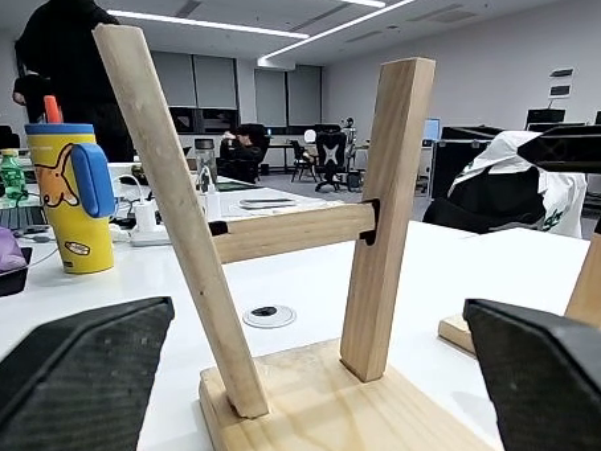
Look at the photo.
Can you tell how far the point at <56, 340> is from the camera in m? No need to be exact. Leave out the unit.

0.06

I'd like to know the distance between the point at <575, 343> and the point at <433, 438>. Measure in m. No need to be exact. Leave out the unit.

0.18

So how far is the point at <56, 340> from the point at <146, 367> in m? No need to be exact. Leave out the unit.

0.02

